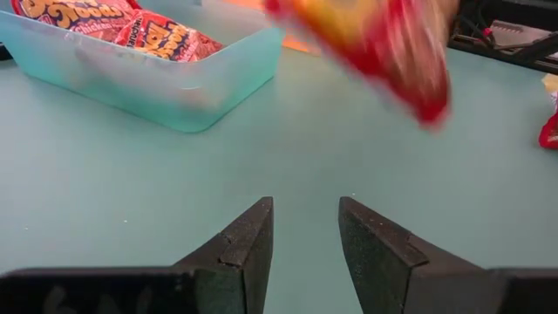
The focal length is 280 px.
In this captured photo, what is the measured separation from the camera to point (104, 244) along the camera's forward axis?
0.523 feet

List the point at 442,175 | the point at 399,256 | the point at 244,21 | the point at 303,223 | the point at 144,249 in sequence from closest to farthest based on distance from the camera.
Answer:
the point at 399,256
the point at 144,249
the point at 303,223
the point at 442,175
the point at 244,21

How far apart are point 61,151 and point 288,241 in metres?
0.188

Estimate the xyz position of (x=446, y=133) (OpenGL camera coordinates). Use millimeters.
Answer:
(167, 26, -283)

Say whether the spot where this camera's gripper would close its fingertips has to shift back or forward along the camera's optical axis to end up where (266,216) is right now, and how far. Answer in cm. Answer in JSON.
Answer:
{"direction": "back", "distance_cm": 2.3}

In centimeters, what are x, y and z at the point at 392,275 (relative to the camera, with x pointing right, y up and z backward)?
(2.6, -2.7, -6.5)

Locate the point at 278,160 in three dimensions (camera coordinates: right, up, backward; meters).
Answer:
(-0.002, 0.000, -0.230)

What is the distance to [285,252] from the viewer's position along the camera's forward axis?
0.166 metres

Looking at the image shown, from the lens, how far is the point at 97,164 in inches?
8.20

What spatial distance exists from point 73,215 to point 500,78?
53.1 centimetres

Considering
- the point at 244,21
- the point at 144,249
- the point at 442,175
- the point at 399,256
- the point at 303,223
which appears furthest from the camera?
the point at 244,21

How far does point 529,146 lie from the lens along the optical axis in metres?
0.278

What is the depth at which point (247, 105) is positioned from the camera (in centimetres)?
29.4

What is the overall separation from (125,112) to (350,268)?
0.254m

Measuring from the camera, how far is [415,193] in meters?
0.215

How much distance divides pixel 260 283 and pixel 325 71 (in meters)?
0.341

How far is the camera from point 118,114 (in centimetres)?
26.0

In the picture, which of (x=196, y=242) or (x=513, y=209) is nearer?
(x=196, y=242)

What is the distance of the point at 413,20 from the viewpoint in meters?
0.130

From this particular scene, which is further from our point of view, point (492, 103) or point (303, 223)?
point (492, 103)

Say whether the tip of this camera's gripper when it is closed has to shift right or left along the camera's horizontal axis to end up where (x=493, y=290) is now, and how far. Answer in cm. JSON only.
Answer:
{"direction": "right", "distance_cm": 1.9}

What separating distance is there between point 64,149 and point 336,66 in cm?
32.5

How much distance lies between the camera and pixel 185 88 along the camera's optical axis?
0.214 metres

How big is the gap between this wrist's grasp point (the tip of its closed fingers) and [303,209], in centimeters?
8.5

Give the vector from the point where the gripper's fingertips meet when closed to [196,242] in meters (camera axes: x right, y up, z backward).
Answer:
(-0.060, -0.029, -0.057)

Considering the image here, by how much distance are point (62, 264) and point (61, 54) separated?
197mm

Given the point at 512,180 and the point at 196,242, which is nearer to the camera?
the point at 196,242
